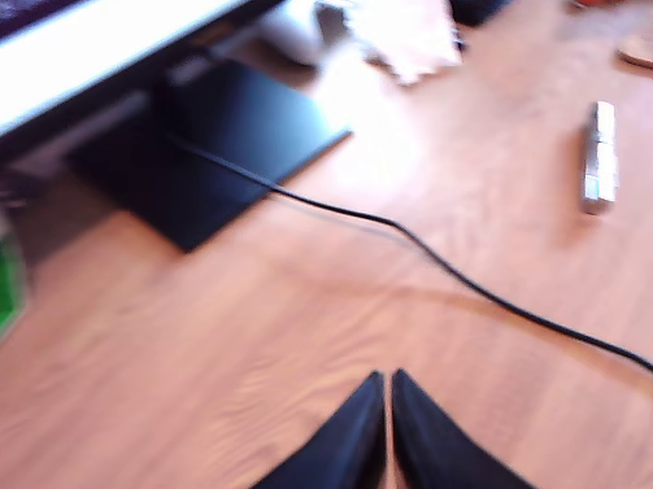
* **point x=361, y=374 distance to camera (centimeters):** 34.5
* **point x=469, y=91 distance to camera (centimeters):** 52.1
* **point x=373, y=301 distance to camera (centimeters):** 38.0
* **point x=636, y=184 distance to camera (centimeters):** 41.3
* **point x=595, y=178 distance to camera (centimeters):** 40.3
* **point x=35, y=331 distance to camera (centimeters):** 40.9
